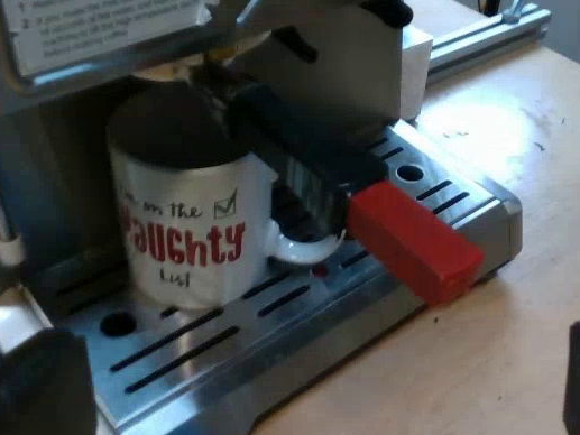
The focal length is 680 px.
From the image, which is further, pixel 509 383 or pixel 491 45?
pixel 491 45

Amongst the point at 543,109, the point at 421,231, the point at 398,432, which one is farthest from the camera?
the point at 543,109

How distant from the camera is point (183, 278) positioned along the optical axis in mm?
359

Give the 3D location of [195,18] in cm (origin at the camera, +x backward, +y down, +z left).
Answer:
(-23.1, -6.7, 3.2)

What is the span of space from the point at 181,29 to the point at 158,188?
4.21 inches

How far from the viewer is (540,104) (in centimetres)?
65.6

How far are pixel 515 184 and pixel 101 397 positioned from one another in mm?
378

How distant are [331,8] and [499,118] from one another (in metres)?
0.412

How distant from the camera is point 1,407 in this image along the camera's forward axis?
92 millimetres

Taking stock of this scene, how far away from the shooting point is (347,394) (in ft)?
1.317

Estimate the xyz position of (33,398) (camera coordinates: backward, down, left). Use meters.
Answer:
(-0.100, 0.026, 0.037)

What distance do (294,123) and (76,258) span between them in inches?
7.65

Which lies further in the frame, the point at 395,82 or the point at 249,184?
the point at 395,82

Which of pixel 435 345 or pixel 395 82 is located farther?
pixel 395 82

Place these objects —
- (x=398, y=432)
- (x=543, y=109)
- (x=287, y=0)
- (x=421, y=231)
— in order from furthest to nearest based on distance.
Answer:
(x=543, y=109) → (x=398, y=432) → (x=287, y=0) → (x=421, y=231)

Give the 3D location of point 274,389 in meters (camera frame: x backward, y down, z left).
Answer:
(-0.362, 0.092, 0.008)

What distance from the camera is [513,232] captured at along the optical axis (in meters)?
0.457

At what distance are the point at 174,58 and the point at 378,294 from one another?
8.22 inches

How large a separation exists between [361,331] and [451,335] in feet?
0.253

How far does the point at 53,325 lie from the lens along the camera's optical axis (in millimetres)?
361

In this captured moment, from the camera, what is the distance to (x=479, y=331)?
0.440 meters

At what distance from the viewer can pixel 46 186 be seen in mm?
360

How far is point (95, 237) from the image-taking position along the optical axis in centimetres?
39.8
